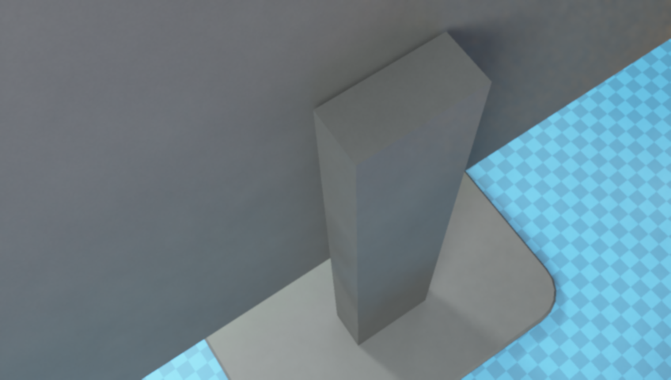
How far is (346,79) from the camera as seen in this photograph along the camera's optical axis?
0.786 ft

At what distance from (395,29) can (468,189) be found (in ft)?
0.99

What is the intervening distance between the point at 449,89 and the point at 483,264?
0.909 ft

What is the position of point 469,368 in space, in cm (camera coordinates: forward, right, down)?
(46.9, 8.7, 11.6)

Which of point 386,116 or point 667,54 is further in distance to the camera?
point 667,54

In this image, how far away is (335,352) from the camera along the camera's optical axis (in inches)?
18.73

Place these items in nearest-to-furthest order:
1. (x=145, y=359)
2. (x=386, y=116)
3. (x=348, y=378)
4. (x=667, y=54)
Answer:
(x=386, y=116)
(x=145, y=359)
(x=348, y=378)
(x=667, y=54)

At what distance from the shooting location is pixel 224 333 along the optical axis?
0.48 meters

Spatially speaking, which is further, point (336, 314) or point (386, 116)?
point (336, 314)

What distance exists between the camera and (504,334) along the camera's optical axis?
47.7 centimetres

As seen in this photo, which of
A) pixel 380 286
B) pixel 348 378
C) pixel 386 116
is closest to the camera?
pixel 386 116

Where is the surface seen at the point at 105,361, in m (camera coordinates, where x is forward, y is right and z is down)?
(0.313, -0.099, 0.074)

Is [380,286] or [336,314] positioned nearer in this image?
[380,286]

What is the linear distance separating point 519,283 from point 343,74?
300 millimetres

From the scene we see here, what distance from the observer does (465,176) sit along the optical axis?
0.53m

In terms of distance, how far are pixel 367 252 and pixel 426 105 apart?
0.10 m

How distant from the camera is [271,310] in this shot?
489 mm

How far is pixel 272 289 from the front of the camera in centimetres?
36.8

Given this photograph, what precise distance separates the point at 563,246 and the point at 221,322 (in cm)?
26.5

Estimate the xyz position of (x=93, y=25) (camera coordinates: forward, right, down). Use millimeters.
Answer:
(156, -52, -35)

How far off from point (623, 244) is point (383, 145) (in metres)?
0.34

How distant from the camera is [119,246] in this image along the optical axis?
0.24 metres

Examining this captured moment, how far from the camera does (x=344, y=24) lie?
213mm
